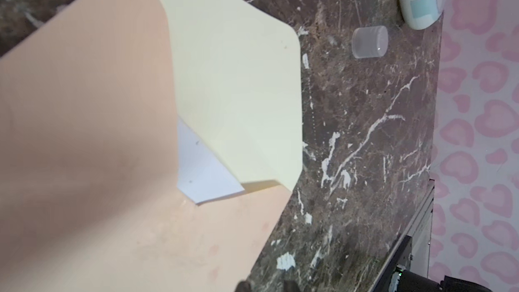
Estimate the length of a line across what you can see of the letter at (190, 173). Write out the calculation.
Actual size ≈ 2.4 cm
Edge pixels: (177, 186), (213, 153)
Size in pixels = √((213 − 177)² + (186 − 153)²) = 49 px
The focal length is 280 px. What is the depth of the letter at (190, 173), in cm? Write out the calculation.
Distance = focal length × actual size / size in pixels = 280 × 2.4 / 49 = 13.7 cm
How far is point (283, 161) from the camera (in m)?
0.197
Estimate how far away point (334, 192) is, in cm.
26.7
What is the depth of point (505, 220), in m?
0.599
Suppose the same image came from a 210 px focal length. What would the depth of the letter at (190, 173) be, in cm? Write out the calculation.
Distance = focal length × actual size / size in pixels = 210 × 2.4 / 49 = 10.3 cm
